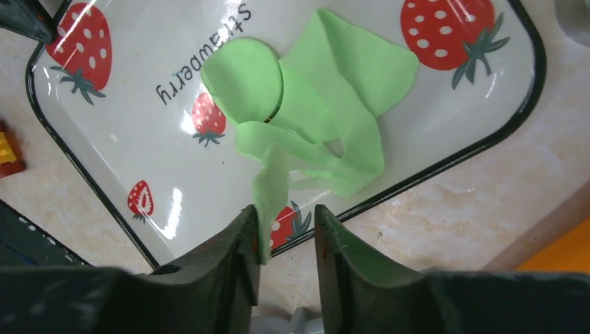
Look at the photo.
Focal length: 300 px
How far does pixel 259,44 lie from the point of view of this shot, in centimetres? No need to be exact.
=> 21 cm from the camera.
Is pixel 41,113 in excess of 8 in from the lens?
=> Yes.
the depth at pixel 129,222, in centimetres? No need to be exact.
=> Pixel 129,222 sits about 31 cm away.
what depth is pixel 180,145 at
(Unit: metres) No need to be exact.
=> It's about 0.26 m away.
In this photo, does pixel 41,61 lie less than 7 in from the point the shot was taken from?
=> No.
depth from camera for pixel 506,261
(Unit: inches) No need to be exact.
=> Roughly 8 in.
